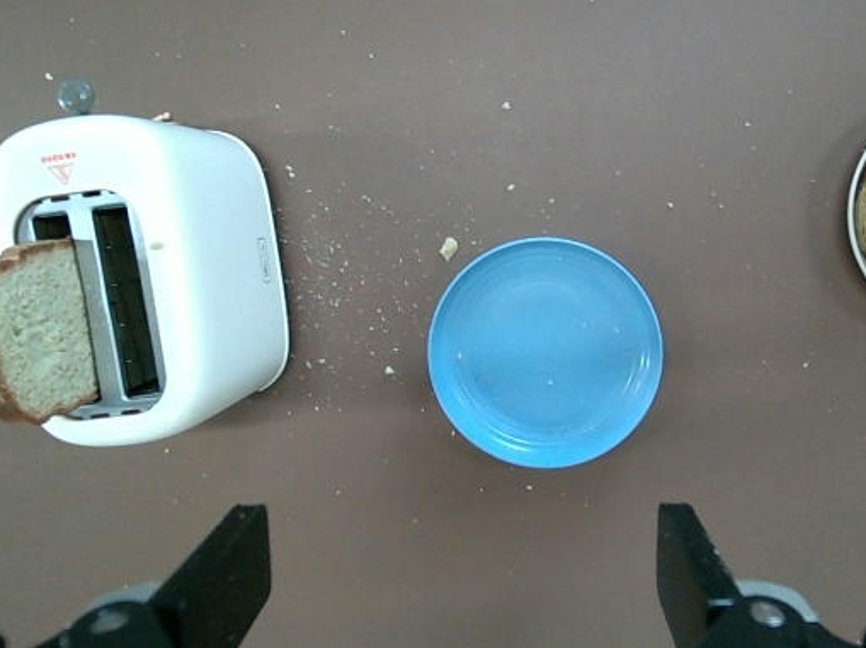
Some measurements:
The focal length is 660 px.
Holding the toaster still, which way must the gripper be shifted, left or right as the camera sees it, to end up at the toaster?
Left
Should a planner that only sees the right half of the picture be able to grasp the toaster?
No
